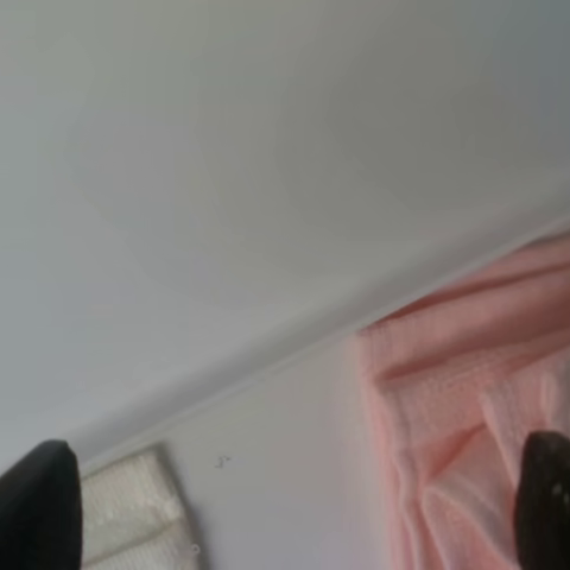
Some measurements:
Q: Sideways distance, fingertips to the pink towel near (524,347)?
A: 7.6cm to the right
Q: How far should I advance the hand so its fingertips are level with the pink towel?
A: 9.9cm
